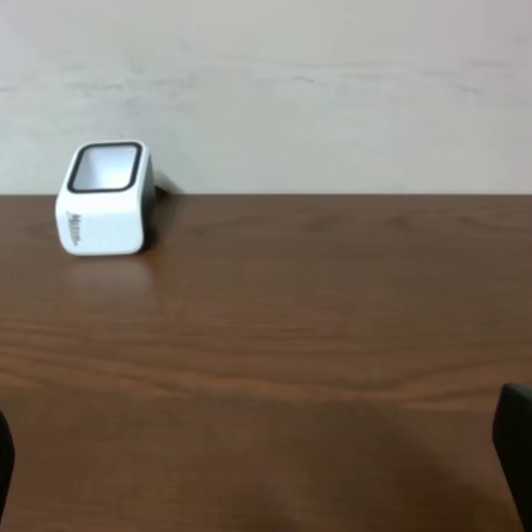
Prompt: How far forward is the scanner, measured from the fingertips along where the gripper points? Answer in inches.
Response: around 15.1 in

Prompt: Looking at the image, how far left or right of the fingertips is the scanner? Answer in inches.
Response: 5.2 in to the left

